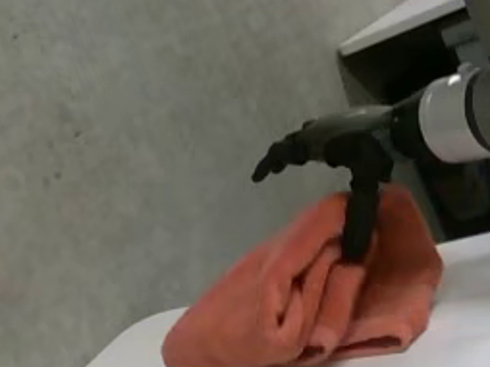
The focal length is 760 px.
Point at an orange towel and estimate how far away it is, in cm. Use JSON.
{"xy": [296, 306], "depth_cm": 57.2}
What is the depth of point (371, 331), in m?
0.584
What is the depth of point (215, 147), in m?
1.237
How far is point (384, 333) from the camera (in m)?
0.577
